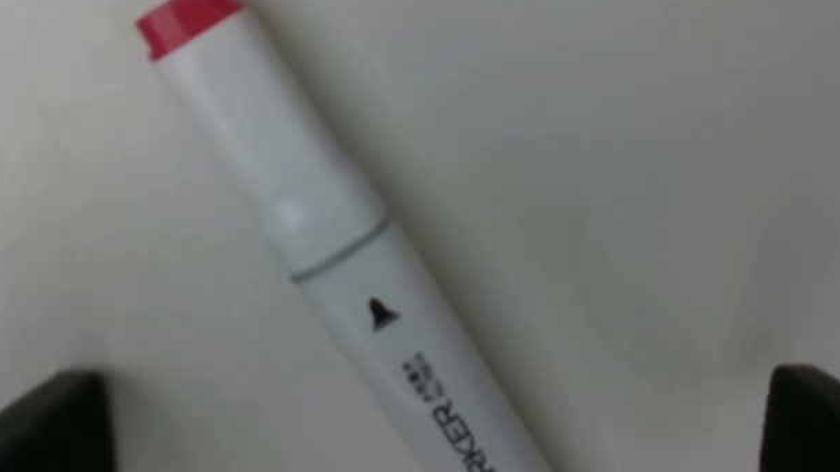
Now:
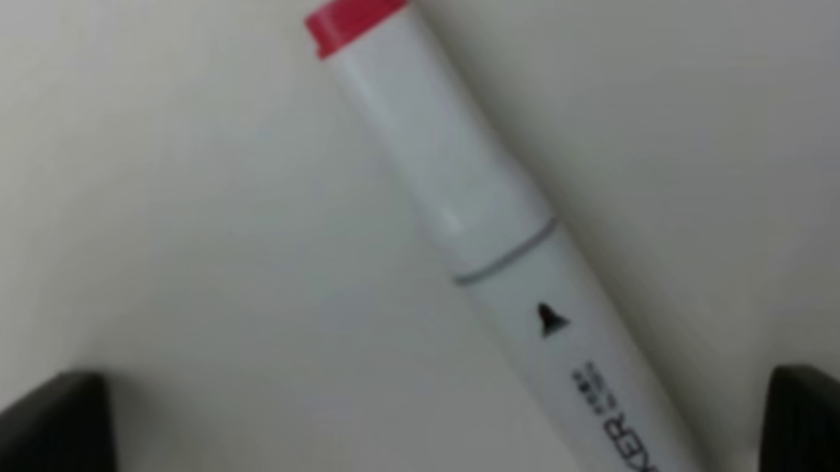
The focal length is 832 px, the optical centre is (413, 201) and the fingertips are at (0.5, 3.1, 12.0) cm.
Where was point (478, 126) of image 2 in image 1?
[311, 127]
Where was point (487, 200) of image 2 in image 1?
[318, 198]
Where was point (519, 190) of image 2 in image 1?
[351, 188]
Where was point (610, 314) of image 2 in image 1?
[441, 308]
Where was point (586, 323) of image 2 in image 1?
[417, 316]
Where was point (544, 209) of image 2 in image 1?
[377, 207]
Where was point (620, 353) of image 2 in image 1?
[450, 345]
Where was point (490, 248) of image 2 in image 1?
[323, 245]
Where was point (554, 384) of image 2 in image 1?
[385, 375]
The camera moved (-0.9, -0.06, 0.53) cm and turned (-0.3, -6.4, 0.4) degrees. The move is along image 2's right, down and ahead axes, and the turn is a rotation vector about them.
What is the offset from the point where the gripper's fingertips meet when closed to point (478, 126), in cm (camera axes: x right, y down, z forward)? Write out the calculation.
Match in image 1: (311, 127)
Lens distortion: small
Corrected for the turn = (311, 127) rotated by (0.3, 6.4, -0.4) degrees = (404, 124)
Disparity in x = 404 - 478 = -74 px
Pixels from centre = 404 - 413 = -9 px
Depth = (focal length * move right - pixels from centre * move ahead) / disparity = (832 * (-0.9) - (-9) * 0.53) / (-74) = (-748.8 - (-4.77)) / (-74) = -744.03 / (-74) = 10.1 cm
Right of the camera = (x - centre x) * depth / focal length = (478 - 413) * 10.1 / 832 = 0.8 cm
Down from the camera = (y - centre y) * depth / focal length = (126 - 201) * 10.1 / 832 = -0.9 cm
From the fingertips = (right, down, depth) - fingertips = (0.8, -0.9, 10.1) - (0.5, 3.1, 12.0) = (0.3, -4.0, -1.9) cm
If I closed now, would that point be between the fingertips? no
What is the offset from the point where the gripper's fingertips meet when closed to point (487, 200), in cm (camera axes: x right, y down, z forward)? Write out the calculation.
Match in image 1: (318, 198)
Lens distortion: small
Corrected for the turn = (318, 198) rotated by (0.3, 6.4, -0.4) degrees = (411, 194)
Disparity in x = 411 - 487 = -76 px
Pixels from centre = 411 - 413 = -2 px
Depth = (focal length * move right - pixels from centre * move ahead) / disparity = (832 * (-0.9) - (-2) * 0.53) / (-76) = (-748.8 - (-1.06)) / (-76) = -747.74 / (-76) = 9.8 cm
Right of the camera = (x - centre x) * depth / focal length = (487 - 413) * 9.8 / 832 = 0.9 cm
Down from the camera = (y - centre y) * depth / focal length = (200 - 201) * 9.8 / 832 = 0.0 cm
From the fingertips = (right, down, depth) - fingertips = (0.9, 0.0, 9.8) - (0.5, 3.1, 12.0) = (0.4, -3.1, -2.2) cm
If I closed now, would that point be between the fingertips? no
